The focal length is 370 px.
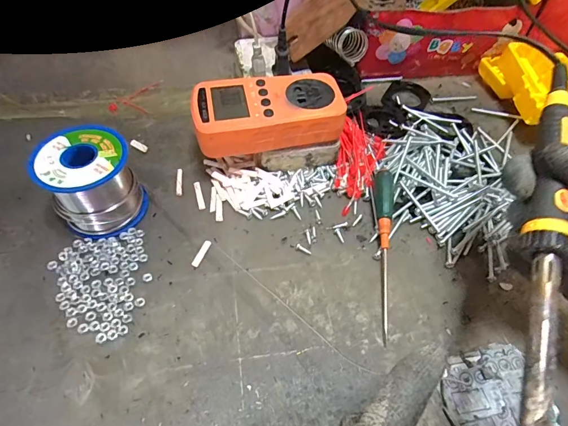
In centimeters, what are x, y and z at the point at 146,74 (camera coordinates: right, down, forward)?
(-16.3, -16.5, 45.1)

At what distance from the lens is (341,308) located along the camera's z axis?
0.923ft

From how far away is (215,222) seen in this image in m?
0.321

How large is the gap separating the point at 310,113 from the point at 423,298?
0.175m

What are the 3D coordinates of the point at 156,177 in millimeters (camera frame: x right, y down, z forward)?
(-118, -33, 350)

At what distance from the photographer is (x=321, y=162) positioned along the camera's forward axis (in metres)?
0.355

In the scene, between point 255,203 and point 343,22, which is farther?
point 343,22

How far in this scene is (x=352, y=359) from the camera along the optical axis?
0.259m

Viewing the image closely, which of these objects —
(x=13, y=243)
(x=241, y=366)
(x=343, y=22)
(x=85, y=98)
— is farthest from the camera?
(x=85, y=98)

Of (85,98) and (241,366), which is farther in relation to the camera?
(85,98)

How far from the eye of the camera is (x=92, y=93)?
0.422m

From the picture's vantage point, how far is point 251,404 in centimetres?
24.0

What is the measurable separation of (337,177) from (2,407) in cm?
29.2

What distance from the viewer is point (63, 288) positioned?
280 mm

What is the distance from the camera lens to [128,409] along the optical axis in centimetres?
23.7

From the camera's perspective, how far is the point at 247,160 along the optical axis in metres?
0.355

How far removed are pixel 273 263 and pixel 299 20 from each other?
0.887 ft

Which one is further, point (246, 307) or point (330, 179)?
point (330, 179)

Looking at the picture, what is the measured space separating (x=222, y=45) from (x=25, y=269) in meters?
0.346

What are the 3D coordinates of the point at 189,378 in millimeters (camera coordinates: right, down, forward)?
(-62, 109, 249)

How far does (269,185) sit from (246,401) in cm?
17.6

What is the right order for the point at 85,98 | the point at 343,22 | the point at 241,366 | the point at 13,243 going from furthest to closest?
the point at 85,98
the point at 343,22
the point at 13,243
the point at 241,366
